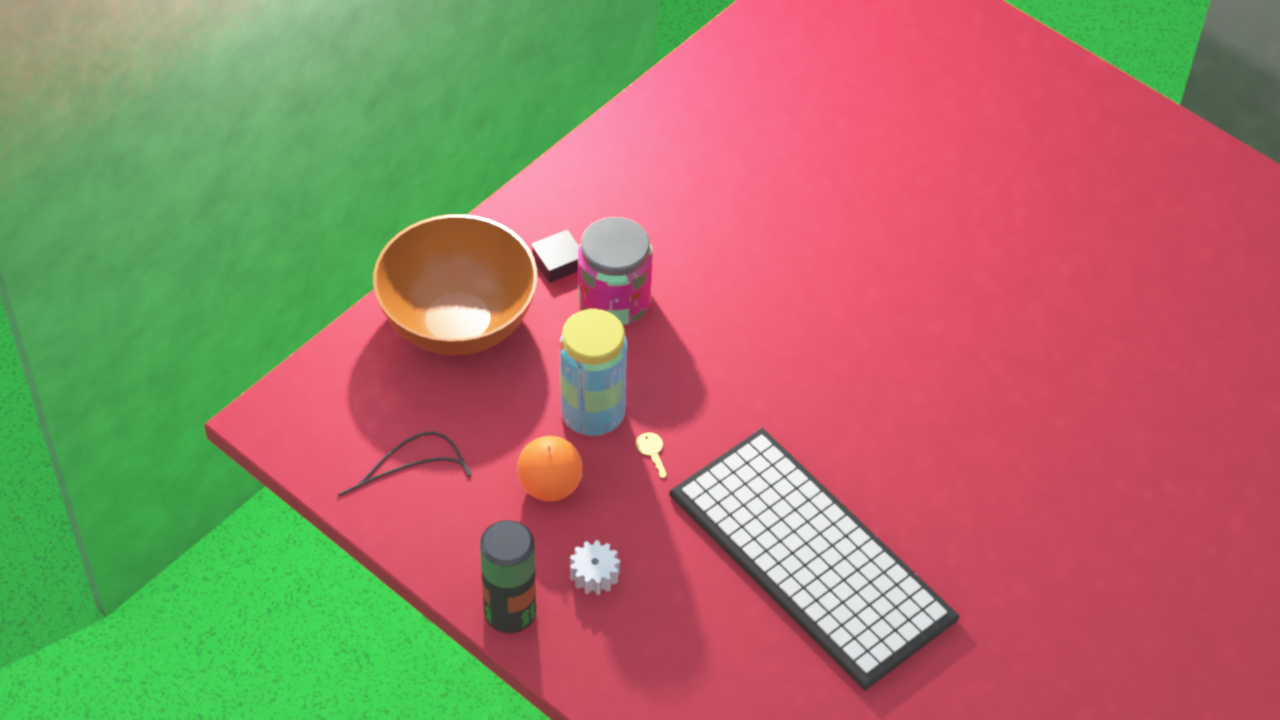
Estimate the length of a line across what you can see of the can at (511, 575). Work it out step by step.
Real size ~ 5.2 cm
Edges: (482, 577), (535, 575)
Size in the image = sqrt((535 - 482)**2 + (577 - 575)**2) = 53 px
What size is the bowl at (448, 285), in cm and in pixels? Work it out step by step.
Real size ~ 17.6 cm
Edges: (374, 285), (535, 285)
Size in the image = 535 - 374 = 161 px
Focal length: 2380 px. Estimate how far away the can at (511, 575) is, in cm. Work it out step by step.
Distance = focal length * real size / size in the image = 2380 * 5.2 / 53 = 233.5 cm
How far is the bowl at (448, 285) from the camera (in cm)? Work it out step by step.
Distance = focal length * real size / size in the image = 2380 * 17.6 / 161 = 260.2 cm
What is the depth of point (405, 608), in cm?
327.8
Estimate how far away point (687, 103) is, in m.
2.841
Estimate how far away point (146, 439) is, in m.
3.089
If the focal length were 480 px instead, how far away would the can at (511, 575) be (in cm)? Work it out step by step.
Distance = focal length * real size / size in the image = 480 * 5.2 / 53 = 47.1 cm
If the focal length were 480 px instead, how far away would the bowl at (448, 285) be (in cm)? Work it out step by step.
Distance = focal length * real size / size in the image = 480 * 17.6 / 161 = 52.5 cm
